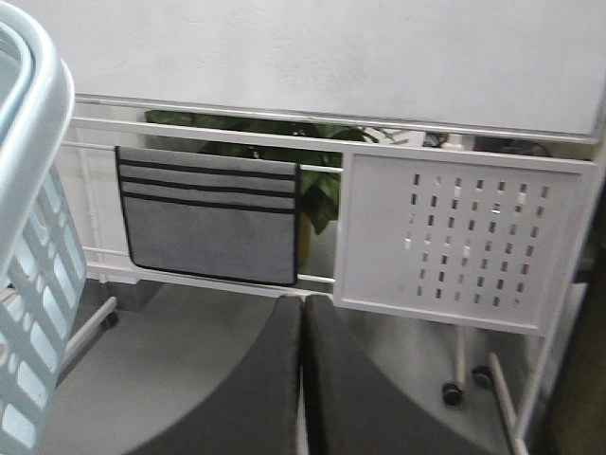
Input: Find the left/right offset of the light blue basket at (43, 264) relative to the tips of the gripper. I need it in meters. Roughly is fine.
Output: left: 0.12 meters
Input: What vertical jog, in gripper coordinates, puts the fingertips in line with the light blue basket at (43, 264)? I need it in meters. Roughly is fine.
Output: down: 0.03 meters
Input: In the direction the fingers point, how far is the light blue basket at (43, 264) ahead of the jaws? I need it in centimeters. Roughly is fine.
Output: 9 centimeters
